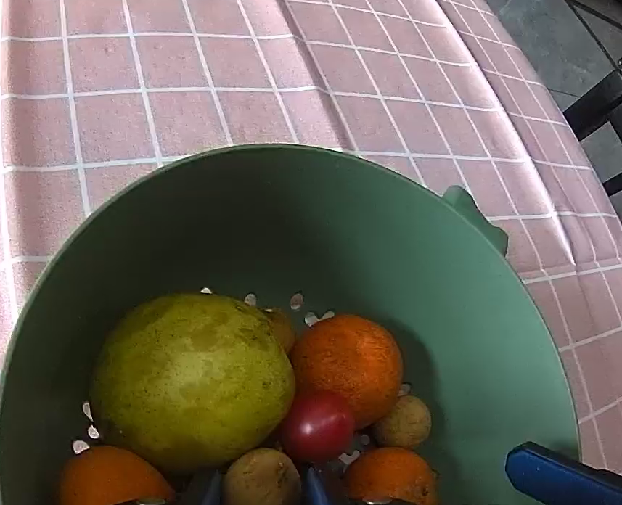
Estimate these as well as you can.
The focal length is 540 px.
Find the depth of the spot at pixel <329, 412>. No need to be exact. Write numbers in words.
Eighteen centimetres
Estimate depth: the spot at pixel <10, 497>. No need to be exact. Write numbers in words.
Ten centimetres
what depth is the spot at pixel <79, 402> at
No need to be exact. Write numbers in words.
Fifteen centimetres
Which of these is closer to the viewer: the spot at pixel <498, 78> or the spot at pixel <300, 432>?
The spot at pixel <300, 432>
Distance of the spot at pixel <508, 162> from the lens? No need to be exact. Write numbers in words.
Thirty-eight centimetres
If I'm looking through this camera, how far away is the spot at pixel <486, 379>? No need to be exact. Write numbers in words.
Twenty-two centimetres
